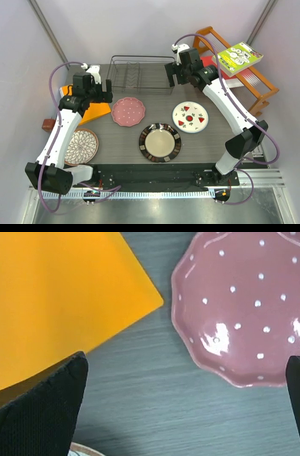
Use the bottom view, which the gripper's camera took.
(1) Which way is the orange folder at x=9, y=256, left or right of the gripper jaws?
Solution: Relative to the end effector, the orange folder at x=9, y=256 falls on the left.
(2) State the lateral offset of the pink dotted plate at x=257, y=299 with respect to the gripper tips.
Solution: The lateral shift required before the jaws line up with the pink dotted plate at x=257, y=299 is 7 centimeters to the right.
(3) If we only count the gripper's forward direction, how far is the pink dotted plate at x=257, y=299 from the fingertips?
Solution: Looking down the gripper's axis, the fingertips are behind the pink dotted plate at x=257, y=299 by 18 centimeters.
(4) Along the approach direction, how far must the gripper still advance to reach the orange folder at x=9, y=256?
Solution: Counting only the direction the gripper points, the orange folder at x=9, y=256 is ahead of the jaw tips by 21 centimeters.
